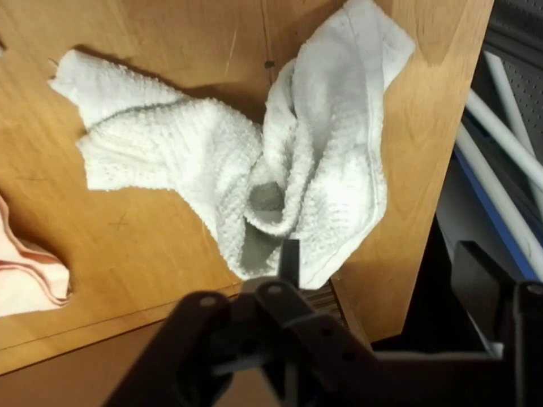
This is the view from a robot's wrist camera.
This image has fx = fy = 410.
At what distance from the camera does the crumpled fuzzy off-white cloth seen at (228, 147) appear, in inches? About 9.8 inches
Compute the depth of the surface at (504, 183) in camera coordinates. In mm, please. About 978 millimeters
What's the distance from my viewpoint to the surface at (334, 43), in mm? About 229 millimeters
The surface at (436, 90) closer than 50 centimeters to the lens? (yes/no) Yes
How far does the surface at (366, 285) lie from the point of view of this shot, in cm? About 48.6 centimeters
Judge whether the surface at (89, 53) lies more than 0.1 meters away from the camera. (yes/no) Yes
